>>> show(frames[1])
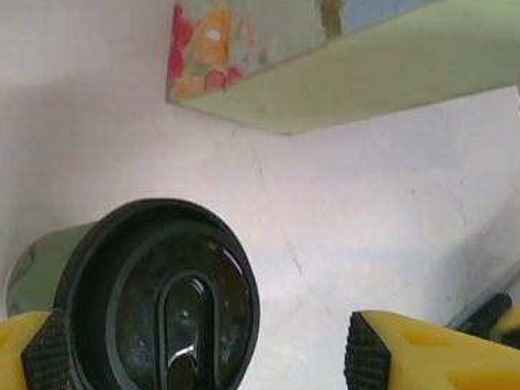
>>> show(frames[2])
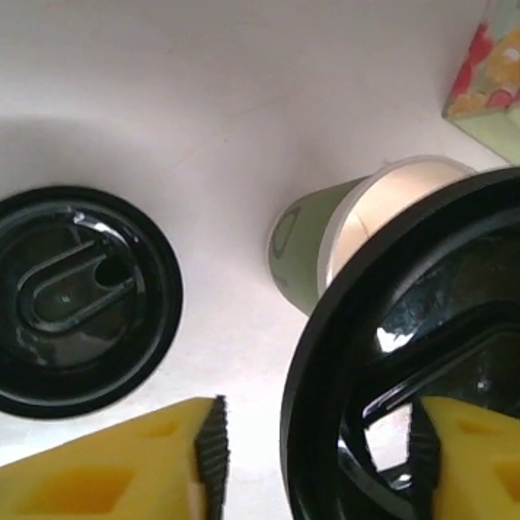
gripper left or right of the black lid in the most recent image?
right
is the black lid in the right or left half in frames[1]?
left
